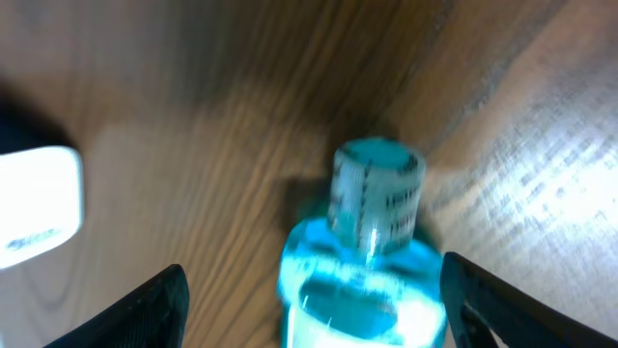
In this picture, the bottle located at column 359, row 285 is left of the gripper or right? Right.
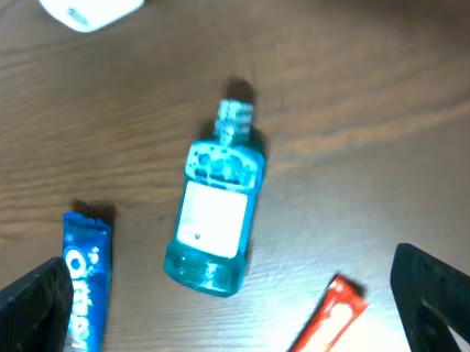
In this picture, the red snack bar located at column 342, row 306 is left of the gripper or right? Right.
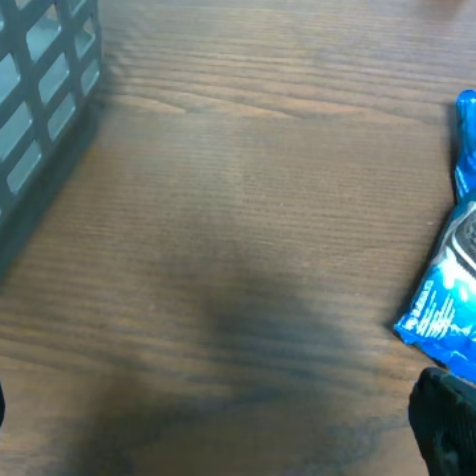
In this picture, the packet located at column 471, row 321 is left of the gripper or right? Right.
